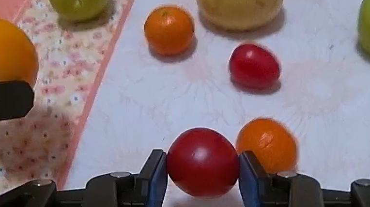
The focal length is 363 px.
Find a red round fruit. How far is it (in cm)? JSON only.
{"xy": [202, 163], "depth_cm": 13.4}
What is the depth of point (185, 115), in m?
0.233
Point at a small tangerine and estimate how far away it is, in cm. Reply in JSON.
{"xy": [270, 143], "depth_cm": 18.1}
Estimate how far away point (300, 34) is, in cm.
27.7
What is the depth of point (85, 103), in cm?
24.3
